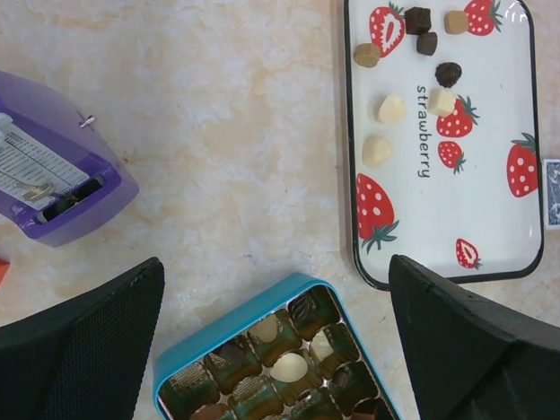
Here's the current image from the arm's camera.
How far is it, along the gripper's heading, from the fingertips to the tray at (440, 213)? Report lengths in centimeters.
21.5 centimeters
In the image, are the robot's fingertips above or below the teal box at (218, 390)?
above
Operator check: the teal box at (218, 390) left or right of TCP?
left
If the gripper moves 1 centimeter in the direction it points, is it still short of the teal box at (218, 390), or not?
yes
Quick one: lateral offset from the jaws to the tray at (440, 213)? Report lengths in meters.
right 0.192 meters
